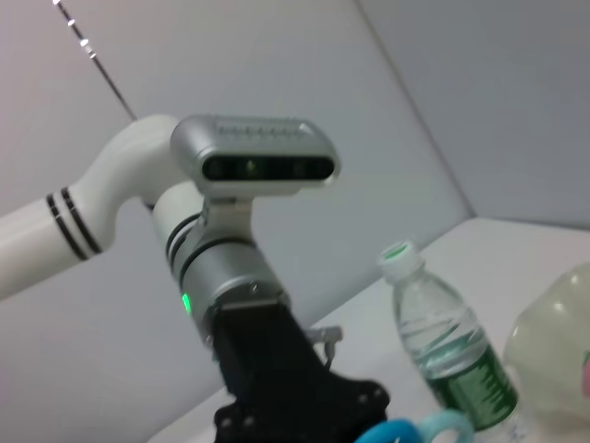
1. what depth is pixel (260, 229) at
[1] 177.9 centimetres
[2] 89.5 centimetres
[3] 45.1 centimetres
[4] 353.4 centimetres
2
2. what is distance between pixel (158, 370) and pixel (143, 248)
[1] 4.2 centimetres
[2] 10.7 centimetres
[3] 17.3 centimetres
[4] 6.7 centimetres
3
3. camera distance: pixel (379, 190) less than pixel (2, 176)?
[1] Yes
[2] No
2
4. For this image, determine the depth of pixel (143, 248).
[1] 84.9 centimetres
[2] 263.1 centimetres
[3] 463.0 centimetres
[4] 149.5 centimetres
1
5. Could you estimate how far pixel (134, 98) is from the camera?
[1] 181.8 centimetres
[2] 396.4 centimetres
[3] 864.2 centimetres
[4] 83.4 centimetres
4
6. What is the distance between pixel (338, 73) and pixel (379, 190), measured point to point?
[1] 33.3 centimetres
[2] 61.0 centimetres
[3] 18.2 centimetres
3
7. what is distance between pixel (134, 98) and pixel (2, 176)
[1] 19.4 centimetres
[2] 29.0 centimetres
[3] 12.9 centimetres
1
